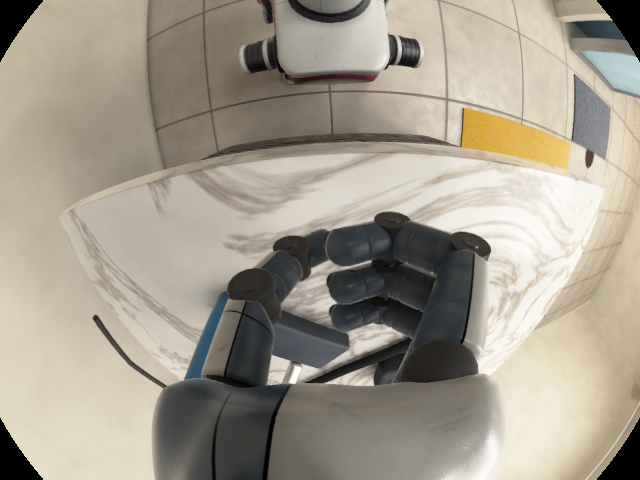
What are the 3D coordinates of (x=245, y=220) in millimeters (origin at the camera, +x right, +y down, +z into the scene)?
(-77, -20, 219)

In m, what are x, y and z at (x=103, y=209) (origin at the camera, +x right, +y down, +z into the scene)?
(-0.315, -0.044, 0.208)

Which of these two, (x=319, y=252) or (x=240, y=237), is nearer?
(x=319, y=252)

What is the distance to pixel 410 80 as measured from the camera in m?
0.802

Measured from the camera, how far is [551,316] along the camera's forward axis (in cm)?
201.0

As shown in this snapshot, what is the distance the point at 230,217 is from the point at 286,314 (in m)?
0.150

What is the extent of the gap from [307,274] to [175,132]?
129.1 cm

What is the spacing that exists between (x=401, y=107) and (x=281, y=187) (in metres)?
0.999

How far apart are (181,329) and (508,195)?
564 mm

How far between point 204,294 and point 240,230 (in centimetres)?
13.5

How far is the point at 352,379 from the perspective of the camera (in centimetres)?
42.9

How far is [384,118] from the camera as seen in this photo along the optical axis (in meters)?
0.919

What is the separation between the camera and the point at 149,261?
0.255 metres

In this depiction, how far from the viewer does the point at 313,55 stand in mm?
373

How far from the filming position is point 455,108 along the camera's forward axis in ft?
2.786

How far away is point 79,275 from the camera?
1.572ft

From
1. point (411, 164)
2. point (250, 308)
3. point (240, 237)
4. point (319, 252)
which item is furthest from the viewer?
point (240, 237)

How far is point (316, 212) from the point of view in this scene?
0.213 meters

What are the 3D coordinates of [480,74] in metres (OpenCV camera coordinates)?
(0.859, -0.886, 0.716)

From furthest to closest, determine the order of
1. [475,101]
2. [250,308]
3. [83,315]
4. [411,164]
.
[475,101]
[83,315]
[411,164]
[250,308]

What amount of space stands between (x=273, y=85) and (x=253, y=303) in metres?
1.084

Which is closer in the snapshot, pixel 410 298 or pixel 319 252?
pixel 410 298

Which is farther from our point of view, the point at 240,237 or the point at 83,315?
the point at 83,315
